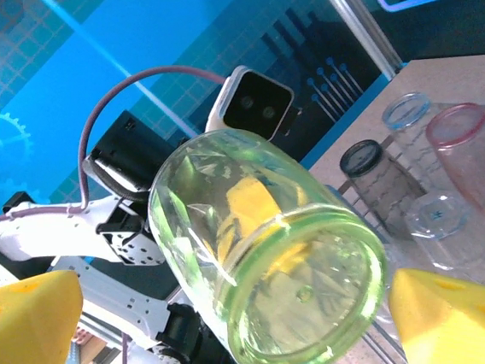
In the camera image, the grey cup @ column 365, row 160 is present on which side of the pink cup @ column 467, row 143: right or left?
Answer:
left
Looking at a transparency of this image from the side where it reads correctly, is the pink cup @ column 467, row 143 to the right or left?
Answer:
right
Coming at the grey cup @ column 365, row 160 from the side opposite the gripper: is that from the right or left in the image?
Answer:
right
